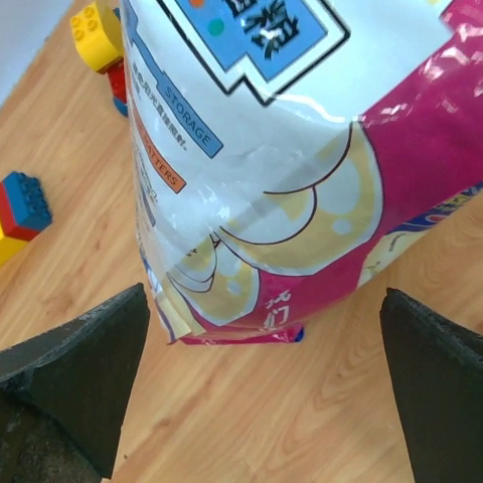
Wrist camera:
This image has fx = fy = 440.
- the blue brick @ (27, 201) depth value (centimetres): 46.1
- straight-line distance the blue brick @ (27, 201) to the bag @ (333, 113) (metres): 0.458
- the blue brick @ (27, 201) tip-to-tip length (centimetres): 6.6
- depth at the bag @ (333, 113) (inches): 3.6
